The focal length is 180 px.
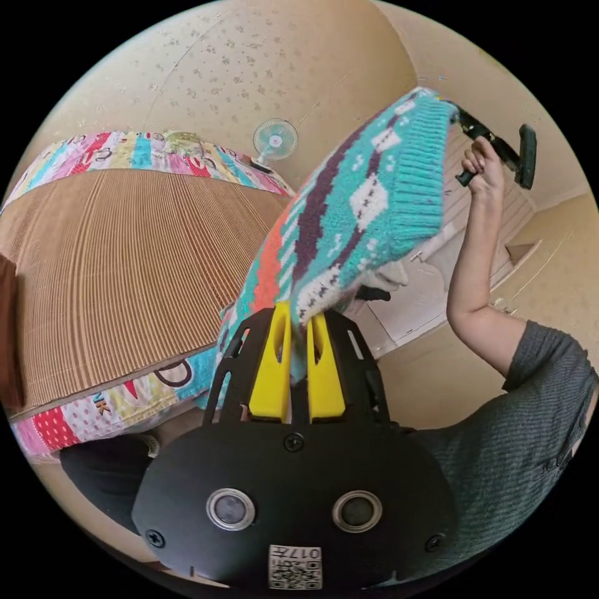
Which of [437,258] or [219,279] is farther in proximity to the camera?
[437,258]

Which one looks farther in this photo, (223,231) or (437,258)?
(437,258)

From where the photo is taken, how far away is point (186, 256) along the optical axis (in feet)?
1.667

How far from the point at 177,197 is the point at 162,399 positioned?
849mm

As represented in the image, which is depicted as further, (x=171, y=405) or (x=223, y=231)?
(x=223, y=231)

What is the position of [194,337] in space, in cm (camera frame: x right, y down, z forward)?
(-28.0, 8.0, 40.2)

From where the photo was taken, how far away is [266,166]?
156.6 cm

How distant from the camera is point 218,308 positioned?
0.488 meters

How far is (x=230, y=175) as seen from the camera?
42.29 inches

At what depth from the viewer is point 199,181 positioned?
0.793 metres

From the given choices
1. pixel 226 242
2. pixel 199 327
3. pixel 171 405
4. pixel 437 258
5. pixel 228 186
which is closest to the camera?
pixel 171 405

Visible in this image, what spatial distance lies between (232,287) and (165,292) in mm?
221

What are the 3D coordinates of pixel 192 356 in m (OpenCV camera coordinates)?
(-0.272, 0.124, 0.374)

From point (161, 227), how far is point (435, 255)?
3424 mm

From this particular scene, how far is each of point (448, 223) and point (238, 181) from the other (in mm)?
3128

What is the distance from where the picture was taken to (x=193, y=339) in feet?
1.298

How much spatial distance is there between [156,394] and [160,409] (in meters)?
0.042

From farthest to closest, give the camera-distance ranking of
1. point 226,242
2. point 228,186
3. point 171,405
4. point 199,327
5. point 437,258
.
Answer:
point 437,258 > point 228,186 > point 226,242 > point 199,327 > point 171,405

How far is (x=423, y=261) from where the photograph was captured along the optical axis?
8.351 feet

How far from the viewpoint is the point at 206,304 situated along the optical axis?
0.473 meters

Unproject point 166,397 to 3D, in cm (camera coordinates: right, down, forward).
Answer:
(-31.3, 20.8, 29.8)

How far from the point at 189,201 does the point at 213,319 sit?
64.9cm

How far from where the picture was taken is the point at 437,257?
2.397 meters
